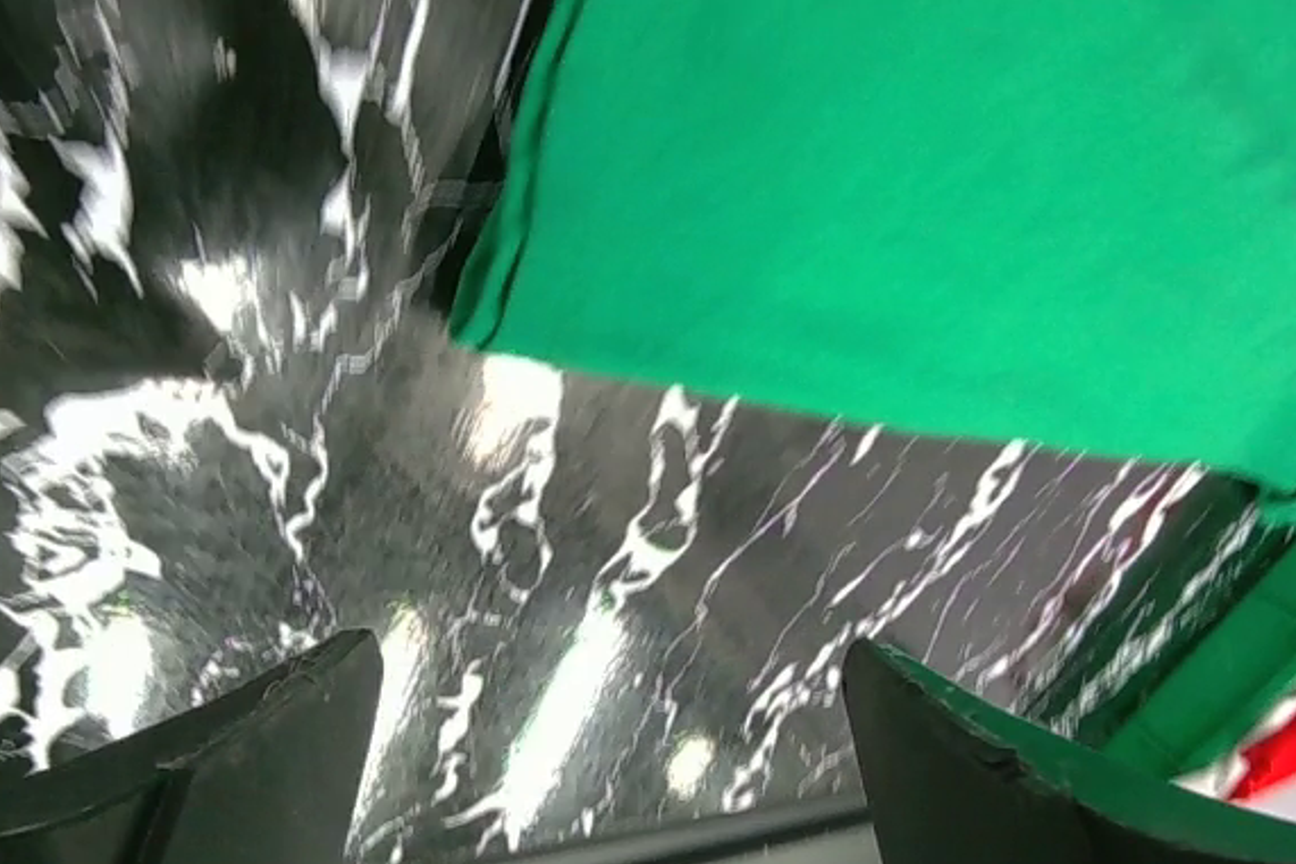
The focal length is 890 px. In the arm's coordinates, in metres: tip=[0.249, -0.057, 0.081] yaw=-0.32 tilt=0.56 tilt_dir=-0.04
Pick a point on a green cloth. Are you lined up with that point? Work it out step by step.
Green cloth: pixel (995, 216)
Spot straight below the gripper: (443, 438)
Gap right in the picture ≈ 0.163 m
Gap up in the picture ≈ 0.022 m
Picture right, in the arm's axes = (cos(yaw), sin(yaw)) = (cos(-0.32), sin(-0.32)) = (0.949, -0.315)
Picture up, in the arm's axes = (-sin(yaw), cos(yaw)) = (0.315, 0.949)
Move = gap right * picture right + gap up * picture up = 0.163 * (0.949, -0.315) + 0.022 * (0.315, 0.949) = (0.162, -0.030) m
New position = tip + move = (0.249, -0.057) + (0.162, -0.030) = (0.411, -0.087) m
Distance to move = sqrt(0.162^2 + (-0.030)^2) = 0.165 m
Lined up (within 0.02 m)? 0.165 >= 0.02, so no
